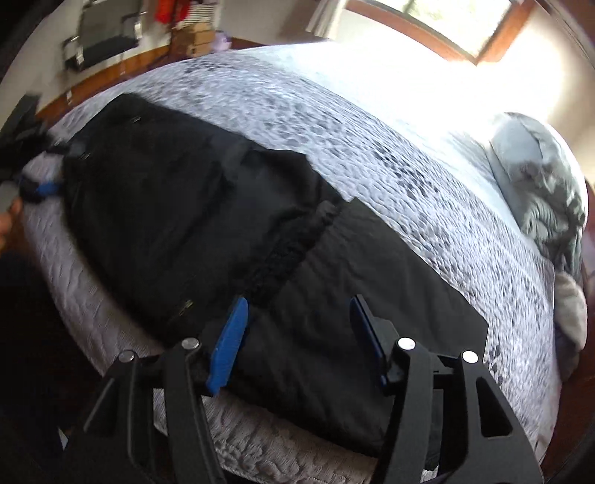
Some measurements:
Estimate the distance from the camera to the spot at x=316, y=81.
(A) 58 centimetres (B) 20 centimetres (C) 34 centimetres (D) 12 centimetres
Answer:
A
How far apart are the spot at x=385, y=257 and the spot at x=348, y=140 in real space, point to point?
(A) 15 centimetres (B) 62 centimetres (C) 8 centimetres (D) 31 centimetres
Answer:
D
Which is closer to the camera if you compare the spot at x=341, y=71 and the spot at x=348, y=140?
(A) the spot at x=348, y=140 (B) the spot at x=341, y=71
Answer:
A
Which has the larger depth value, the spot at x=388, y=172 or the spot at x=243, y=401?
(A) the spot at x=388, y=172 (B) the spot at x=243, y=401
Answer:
A
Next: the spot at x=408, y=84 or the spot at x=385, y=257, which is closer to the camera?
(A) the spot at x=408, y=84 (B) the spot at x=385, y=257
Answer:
B
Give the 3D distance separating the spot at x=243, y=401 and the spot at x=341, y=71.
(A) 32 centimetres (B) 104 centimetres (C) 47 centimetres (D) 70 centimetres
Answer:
B
